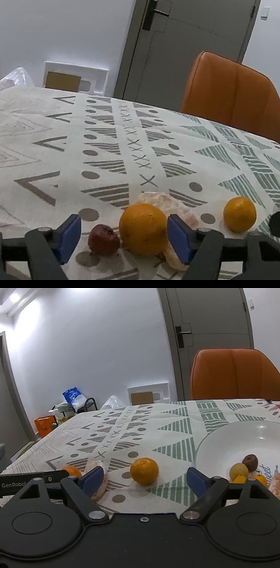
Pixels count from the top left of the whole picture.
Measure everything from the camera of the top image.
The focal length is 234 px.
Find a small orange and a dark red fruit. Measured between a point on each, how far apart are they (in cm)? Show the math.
Small orange: at (239, 213), depth ~ 21.7 cm
Dark red fruit: at (103, 239), depth ~ 16.7 cm
Difference across the image ~ 13.5 cm
Depth difference = 21.7 - 16.7 = 5.0 cm
Straight-line distance = sqrt(difference across the image**2 + depth difference**2) = sqrt(13.5**2 + 5.0**2) = 14.4 cm
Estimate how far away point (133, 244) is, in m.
0.170
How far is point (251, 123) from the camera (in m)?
0.787
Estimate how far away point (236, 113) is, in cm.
78.2
